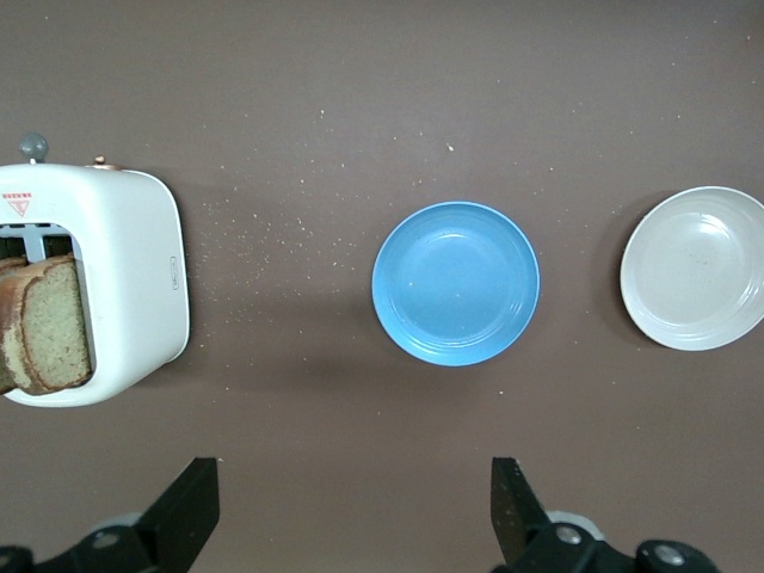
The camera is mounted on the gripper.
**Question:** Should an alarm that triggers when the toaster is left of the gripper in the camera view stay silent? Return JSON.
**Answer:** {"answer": "no"}

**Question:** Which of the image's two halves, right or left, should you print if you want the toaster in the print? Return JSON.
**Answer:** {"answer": "left"}

